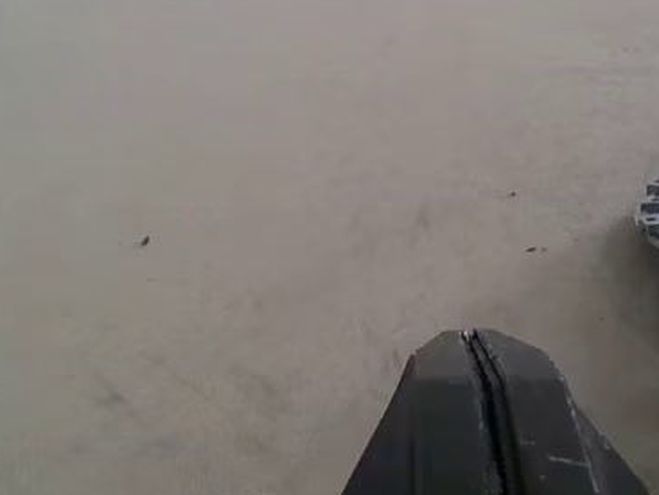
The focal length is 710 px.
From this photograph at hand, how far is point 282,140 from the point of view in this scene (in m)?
0.268

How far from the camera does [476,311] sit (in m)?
0.171

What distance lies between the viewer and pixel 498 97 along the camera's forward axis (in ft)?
0.876

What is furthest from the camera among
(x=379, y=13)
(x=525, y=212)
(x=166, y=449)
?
(x=379, y=13)

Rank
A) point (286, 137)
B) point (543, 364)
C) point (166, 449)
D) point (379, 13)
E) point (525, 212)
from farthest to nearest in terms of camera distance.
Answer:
point (379, 13) > point (286, 137) > point (525, 212) > point (166, 449) > point (543, 364)

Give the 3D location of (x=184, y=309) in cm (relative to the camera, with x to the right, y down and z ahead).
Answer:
(-4.0, 1.7, 19.8)

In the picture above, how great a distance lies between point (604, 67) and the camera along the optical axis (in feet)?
0.903

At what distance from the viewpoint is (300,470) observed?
14.4 cm

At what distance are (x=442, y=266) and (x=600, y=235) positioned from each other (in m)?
0.044

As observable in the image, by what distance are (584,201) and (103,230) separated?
6.09 inches

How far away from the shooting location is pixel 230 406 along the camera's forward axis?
0.538 feet

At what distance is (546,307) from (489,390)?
0.334 ft

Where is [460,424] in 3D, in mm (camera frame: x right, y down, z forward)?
(13, 18, 68)

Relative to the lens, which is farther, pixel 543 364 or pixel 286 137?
pixel 286 137

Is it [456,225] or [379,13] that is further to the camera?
[379,13]

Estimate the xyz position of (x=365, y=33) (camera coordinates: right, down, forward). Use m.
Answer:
(0.017, -0.104, 0.346)

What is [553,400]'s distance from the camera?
0.229 ft

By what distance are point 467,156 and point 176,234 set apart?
0.099 meters

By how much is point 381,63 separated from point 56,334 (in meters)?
0.182

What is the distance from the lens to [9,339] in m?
0.205

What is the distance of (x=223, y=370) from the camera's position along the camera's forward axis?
174mm

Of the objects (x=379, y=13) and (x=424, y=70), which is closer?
(x=424, y=70)

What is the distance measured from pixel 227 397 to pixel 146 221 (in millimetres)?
93
